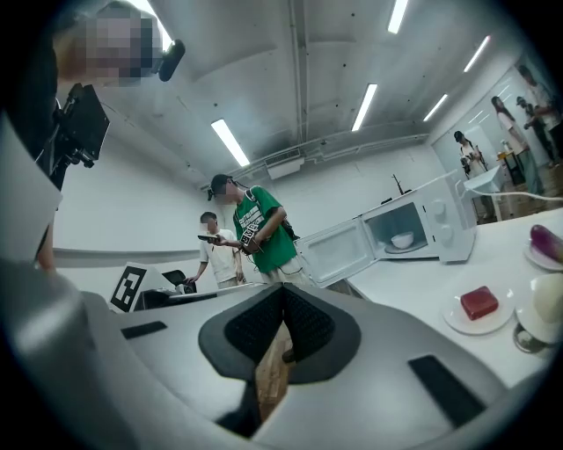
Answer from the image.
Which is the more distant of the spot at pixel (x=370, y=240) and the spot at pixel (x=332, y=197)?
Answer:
The spot at pixel (x=332, y=197).
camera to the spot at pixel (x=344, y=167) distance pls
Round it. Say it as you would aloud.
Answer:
Three hundred sixty-four centimetres.
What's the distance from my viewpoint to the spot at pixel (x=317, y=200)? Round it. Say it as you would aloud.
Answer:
Three hundred sixty-two centimetres.
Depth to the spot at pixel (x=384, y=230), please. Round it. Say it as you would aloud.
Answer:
Sixty-three centimetres.
